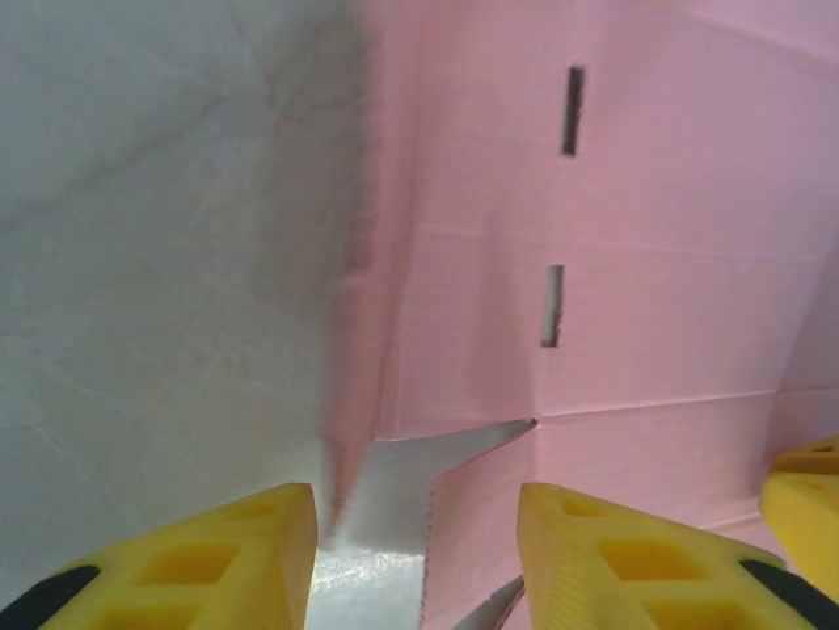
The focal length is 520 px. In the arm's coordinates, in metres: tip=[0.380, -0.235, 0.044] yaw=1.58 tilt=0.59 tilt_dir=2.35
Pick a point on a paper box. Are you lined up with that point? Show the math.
Paper box: pixel (598, 256)
Spot straight below the gripper: (373, 474)
Error right in the image ~ 0.060 m
Error up in the image ~ 0.047 m
Image right, in the arm's axes = (cos(yaw), sin(yaw)) = (cos(1.58), sin(1.58)) = (-0.009, 1.000)
Image up, in the arm's axes = (-sin(yaw), cos(yaw)) = (-1.000, -0.009)
Move = error right * image right + error up * image up = 0.060 * (-0.009, 1.000) + 0.047 * (-1.000, -0.009) = (-0.048, 0.060) m
New position = tip + move = (0.380, -0.235) + (-0.048, 0.060) = (0.332, -0.175) m
Length of the move = sqrt((-0.048)**2 + 0.060**2) = 0.077 m
Lined up (within 0.02 m)? 0.077 >= 0.02, so no
